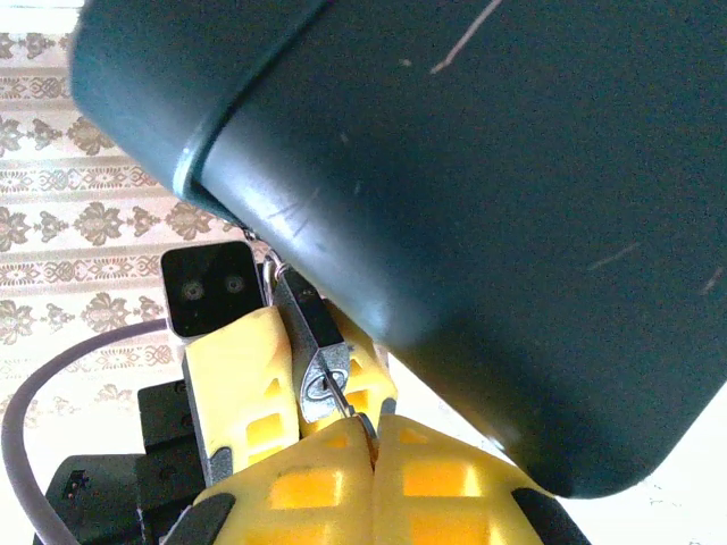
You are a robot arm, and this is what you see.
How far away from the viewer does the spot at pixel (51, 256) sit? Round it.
Close to 27 inches.
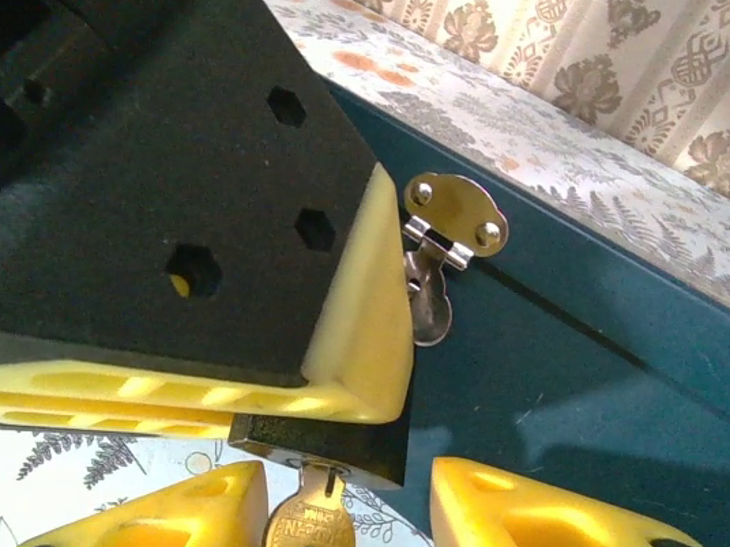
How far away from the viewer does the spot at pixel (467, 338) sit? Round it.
Close to 5 inches.
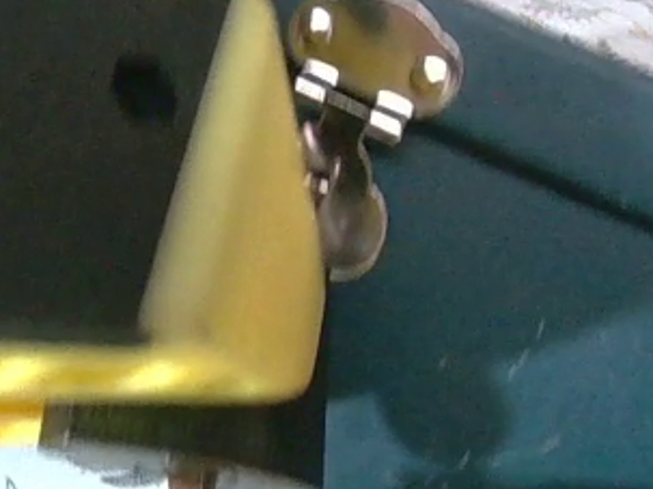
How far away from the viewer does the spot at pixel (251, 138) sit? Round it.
Close to 3 inches.
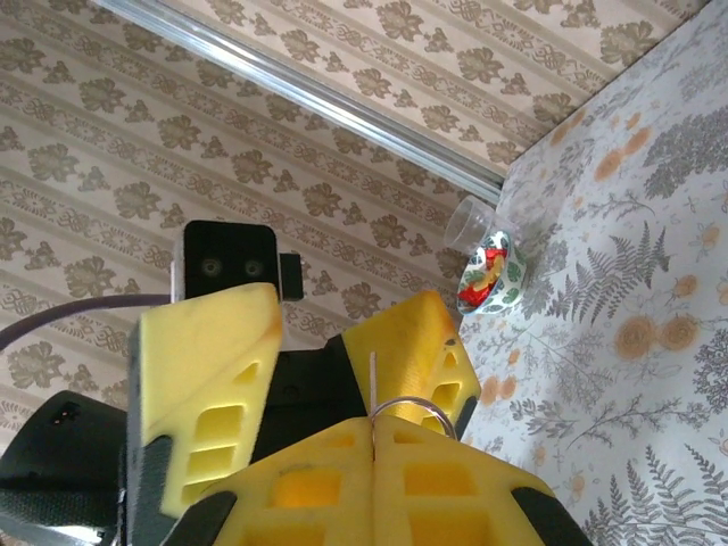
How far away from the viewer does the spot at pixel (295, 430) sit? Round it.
Close to 7 inches.
